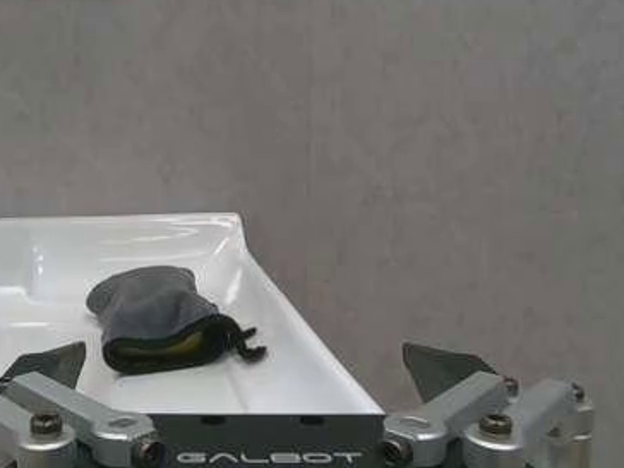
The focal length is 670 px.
**What's the range from the camera to pixel (x=312, y=263)? Use inches. Answer in a sentence.**
The camera sees pixel (x=312, y=263) at a depth of 30.8 in.

**What's the range from the camera to pixel (x=129, y=38)? Use inches. Answer in a sentence.**
The camera sees pixel (x=129, y=38) at a depth of 26.4 in.

**What's the range from the camera to pixel (x=566, y=150)? Use inches. Answer in a sentence.**
The camera sees pixel (x=566, y=150) at a depth of 33.3 in.

